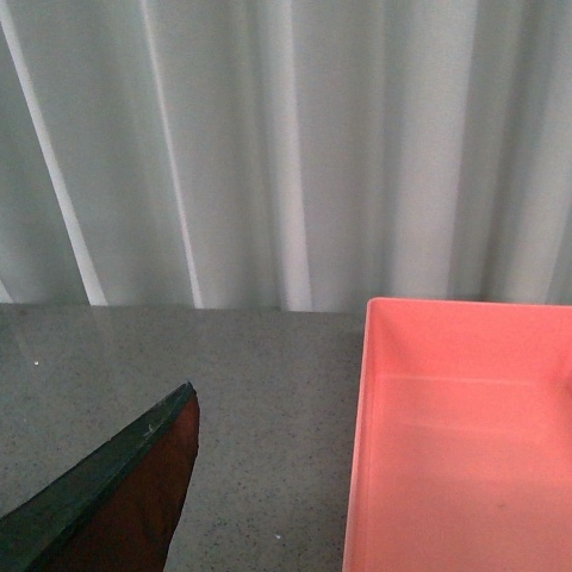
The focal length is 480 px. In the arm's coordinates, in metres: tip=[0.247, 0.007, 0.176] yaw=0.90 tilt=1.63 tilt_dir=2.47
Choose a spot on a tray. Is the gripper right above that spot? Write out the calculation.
Tray: pixel (477, 470)
Going straight down, the gripper lands: below the picture
Offset right in the picture ≈ 0.106 m
Offset up in the picture ≈ 0.243 m
Picture right, in the arm's axes = (cos(yaw), sin(yaw)) = (cos(0.90), sin(0.90)) = (0.622, 0.783)
Picture up, in the arm's axes = (-sin(yaw), cos(yaw)) = (-0.783, 0.622)
Move = offset right × picture right + offset up × picture up = 0.106 × (0.622, 0.783) + 0.243 × (-0.783, 0.622) = (-0.124, 0.234) m
Target = tip + move = (0.247, 0.007) + (-0.124, 0.234) = (0.123, 0.241) m
Distance to move = √((-0.124)² + 0.234²) = 0.265 m
Lined up (within 0.02 m)? 0.265 ≥ 0.02, so no
